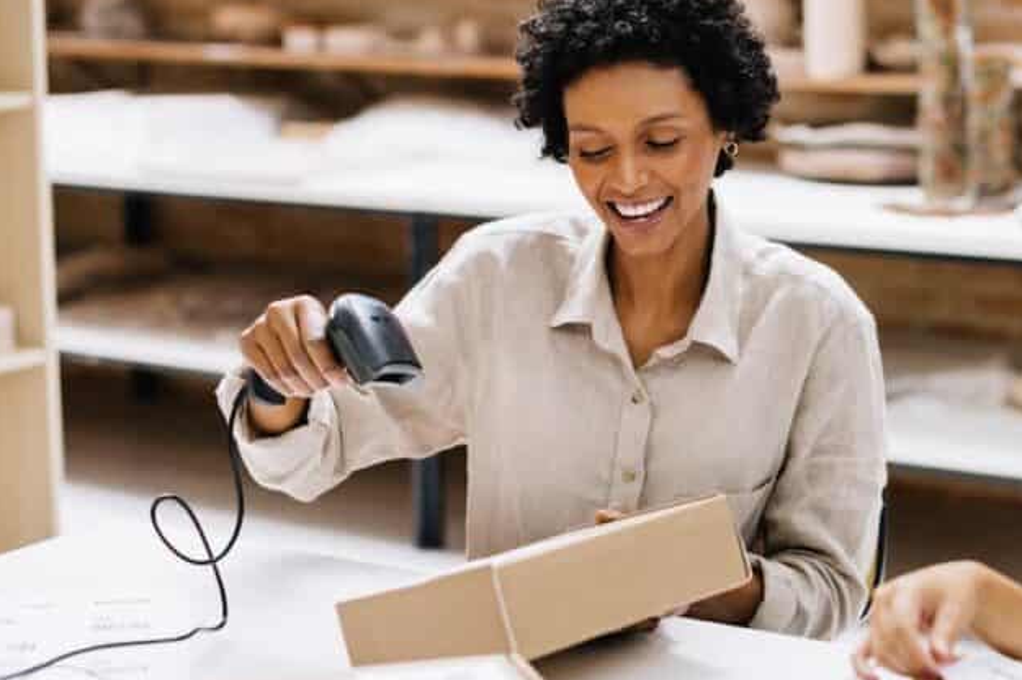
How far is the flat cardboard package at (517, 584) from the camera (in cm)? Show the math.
Edge pixels: (347, 657), (742, 542)
Real span ≈ 33.4 cm
Span in the image = √((742 - 347)² + (657 - 542)²) = 411 px
Focal length ≈ 2050 px
Depth = focal length · real span / span in the image = 2050 · 33.4 / 411 = 166.6 cm
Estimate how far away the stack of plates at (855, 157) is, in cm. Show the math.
Edge pixels: (776, 153), (918, 153)
Real span ≈ 29.3 cm
Span in the image = 918 - 776 = 142 px
Depth = focal length · real span / span in the image = 2050 · 29.3 / 142 = 423.0 cm
